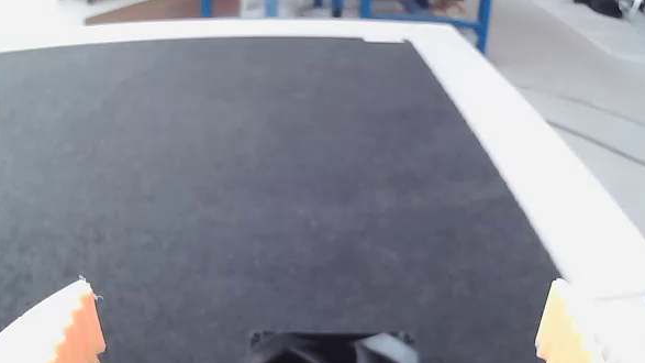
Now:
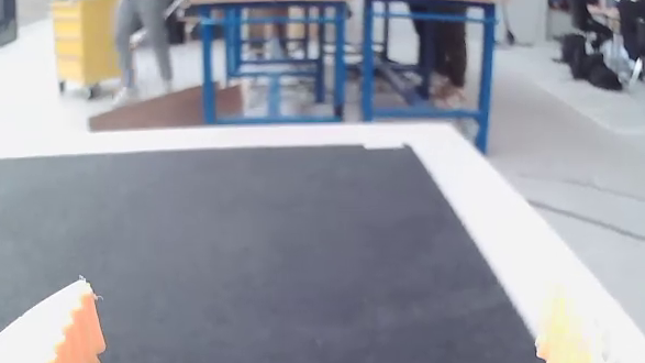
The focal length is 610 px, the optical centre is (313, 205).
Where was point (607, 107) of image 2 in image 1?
[606, 32]
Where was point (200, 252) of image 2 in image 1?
[194, 133]
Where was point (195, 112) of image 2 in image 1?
[192, 12]
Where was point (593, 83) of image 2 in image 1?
[594, 8]
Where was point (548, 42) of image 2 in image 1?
out of view
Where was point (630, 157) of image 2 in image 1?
[628, 83]
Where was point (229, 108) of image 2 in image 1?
[226, 8]
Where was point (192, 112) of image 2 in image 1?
[189, 12]
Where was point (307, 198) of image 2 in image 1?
[304, 85]
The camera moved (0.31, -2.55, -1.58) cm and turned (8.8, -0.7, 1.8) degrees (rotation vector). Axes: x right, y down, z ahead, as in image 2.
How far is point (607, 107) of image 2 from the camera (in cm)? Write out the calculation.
Same point in image 1: (606, 32)
Lens distortion: too large to triangulate
Depth ≈ 484.0 cm
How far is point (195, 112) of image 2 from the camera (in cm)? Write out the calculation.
Same point in image 1: (192, 12)
Lens distortion: too large to triangulate
Depth ≈ 317.2 cm
